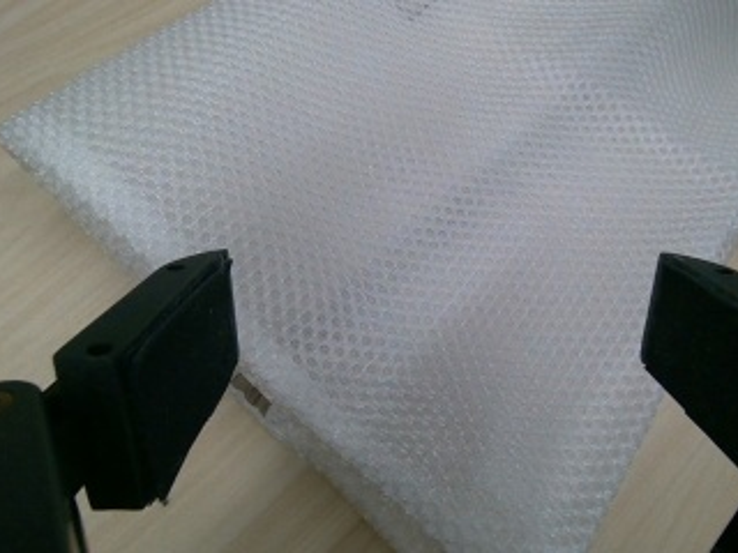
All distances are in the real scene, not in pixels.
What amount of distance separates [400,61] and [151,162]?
94 millimetres

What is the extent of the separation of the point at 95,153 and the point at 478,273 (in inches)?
4.71

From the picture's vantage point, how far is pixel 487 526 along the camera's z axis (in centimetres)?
12.8

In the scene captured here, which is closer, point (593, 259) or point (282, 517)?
point (282, 517)

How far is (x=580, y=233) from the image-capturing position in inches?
6.76

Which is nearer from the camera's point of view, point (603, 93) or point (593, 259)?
point (593, 259)

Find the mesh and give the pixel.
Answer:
(471,208)

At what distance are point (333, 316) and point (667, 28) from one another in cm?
18.9

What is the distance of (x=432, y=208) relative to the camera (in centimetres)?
16.8

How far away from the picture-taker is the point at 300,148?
0.541 ft

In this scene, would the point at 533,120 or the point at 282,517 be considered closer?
the point at 282,517

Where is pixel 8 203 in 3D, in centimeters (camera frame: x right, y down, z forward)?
(-11.5, -2.3, 16.9)

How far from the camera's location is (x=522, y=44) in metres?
0.196

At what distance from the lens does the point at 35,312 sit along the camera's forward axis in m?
0.159

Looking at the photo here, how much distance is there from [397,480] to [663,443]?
0.092 metres

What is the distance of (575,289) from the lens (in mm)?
165

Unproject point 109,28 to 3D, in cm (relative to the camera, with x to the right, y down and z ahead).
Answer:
(-9.5, -9.1, 19.0)

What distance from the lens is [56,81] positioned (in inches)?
7.19
